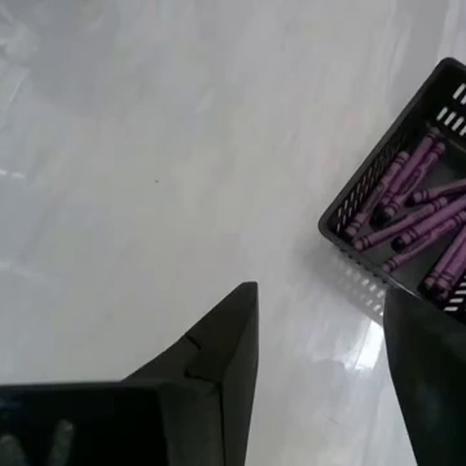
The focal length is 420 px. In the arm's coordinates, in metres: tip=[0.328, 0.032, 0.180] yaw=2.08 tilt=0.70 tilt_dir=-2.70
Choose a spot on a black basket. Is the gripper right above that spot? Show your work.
Black basket: pixel (454, 194)
Spot straight below the gripper: (281, 353)
Error right in the picture ~ 0.130 m
Error up in the picture ~ 0.115 m
Picture right, in the arm's axes = (cos(yaw), sin(yaw)) = (cos(2.08), sin(2.08)) = (-0.487, 0.873)
Picture up, in the arm's axes = (-sin(yaw), cos(yaw)) = (-0.873, -0.487)
Move = error right * picture right + error up * picture up = 0.130 * (-0.487, 0.873) + 0.115 * (-0.873, -0.487) = (-0.164, 0.057) m
Target = tip + move = (0.328, 0.032) + (-0.164, 0.057) = (0.164, 0.089) m
Length of the move = sqrt((-0.164)**2 + 0.057**2) = 0.174 m
Lined up (within 0.02 m)? 0.174 >= 0.02, so no
